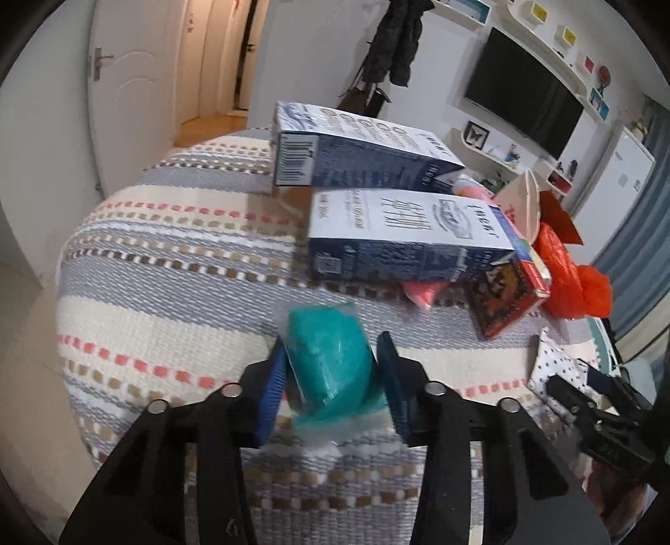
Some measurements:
Query: Which of the teal plastic-wrapped packet at (328, 356) or the striped woven cloth at (166, 267) is the shorter distance from the camera?
Result: teal plastic-wrapped packet
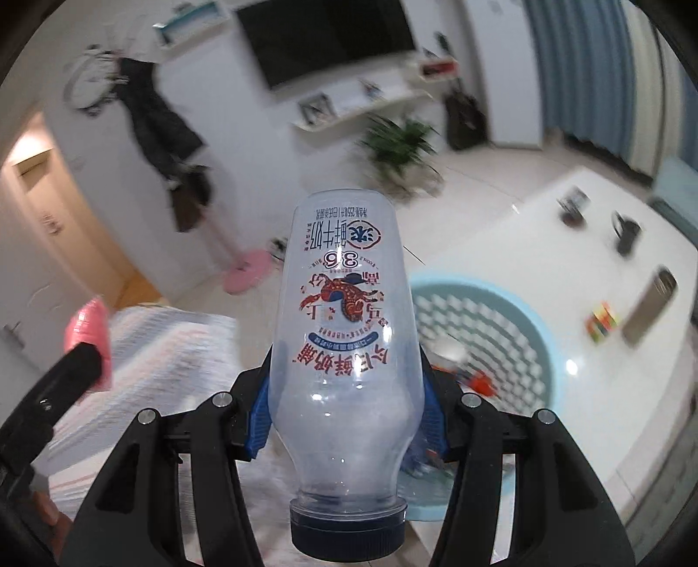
Query: Which of the white table at (502, 227) or the light-blue basket at (536, 322) is the shorter distance from the camera?
Result: light-blue basket
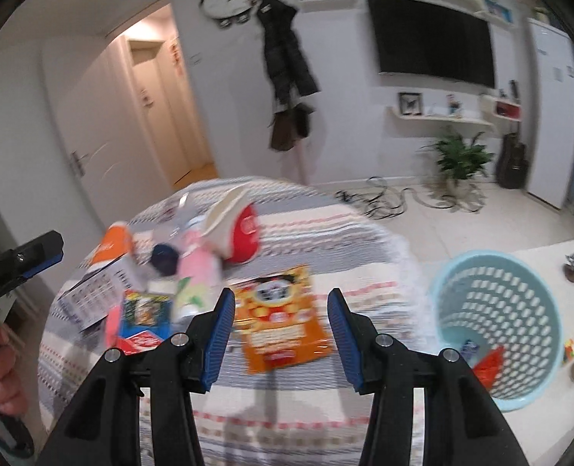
Query: Which of pixel (354, 353) or the trash-strewn striped sofa cover at (322, 235) is the shorter distance from the camera?
Result: pixel (354, 353)
